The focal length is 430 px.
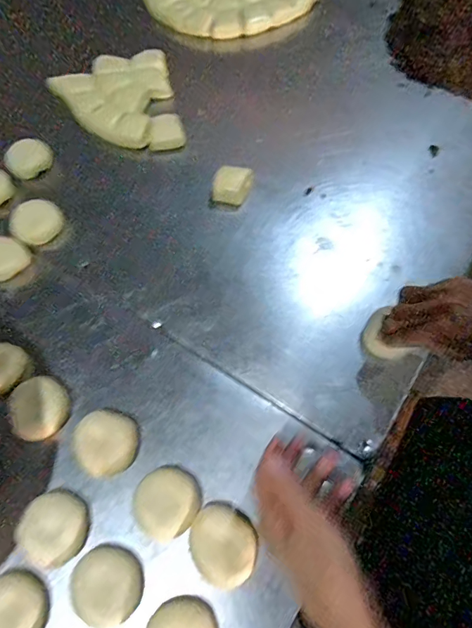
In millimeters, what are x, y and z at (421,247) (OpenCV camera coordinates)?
(238, -85, 545)

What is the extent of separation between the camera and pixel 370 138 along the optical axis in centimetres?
60.6

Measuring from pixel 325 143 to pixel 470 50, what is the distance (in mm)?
298

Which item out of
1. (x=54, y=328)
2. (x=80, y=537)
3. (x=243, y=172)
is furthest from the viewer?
(x=243, y=172)

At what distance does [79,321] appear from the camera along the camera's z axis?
0.508 m

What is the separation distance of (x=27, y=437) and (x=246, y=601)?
0.262 m

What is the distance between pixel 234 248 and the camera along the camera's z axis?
0.542 metres

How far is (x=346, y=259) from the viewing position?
20.62 inches

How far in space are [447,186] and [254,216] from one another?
0.904 feet

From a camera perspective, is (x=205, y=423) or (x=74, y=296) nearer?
(x=205, y=423)

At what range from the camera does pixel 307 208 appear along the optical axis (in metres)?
0.561

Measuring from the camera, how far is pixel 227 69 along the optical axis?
2.332ft

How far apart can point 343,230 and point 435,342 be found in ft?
0.618

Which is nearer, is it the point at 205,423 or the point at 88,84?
the point at 205,423

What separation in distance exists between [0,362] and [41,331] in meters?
0.054

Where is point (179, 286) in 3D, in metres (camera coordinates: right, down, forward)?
(-0.069, -0.033, 0.524)

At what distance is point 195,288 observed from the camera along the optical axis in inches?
20.55

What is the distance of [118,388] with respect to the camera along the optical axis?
468 millimetres

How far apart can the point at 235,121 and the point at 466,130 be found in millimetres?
338

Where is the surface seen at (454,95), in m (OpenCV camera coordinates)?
(0.336, -0.335, 0.653)

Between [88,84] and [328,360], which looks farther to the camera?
[88,84]

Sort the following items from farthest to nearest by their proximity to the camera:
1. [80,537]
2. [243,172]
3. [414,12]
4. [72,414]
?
[414,12], [243,172], [72,414], [80,537]

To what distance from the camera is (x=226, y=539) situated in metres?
0.390
